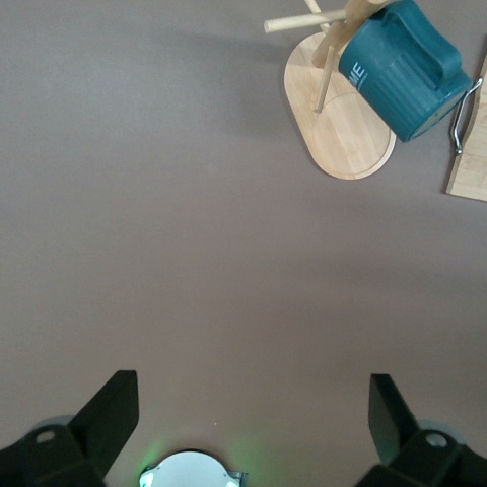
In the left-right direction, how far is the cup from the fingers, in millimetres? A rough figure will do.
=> right by 115
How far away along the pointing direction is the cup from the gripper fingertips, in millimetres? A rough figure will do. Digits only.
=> 184
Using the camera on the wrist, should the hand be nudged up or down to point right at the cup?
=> up
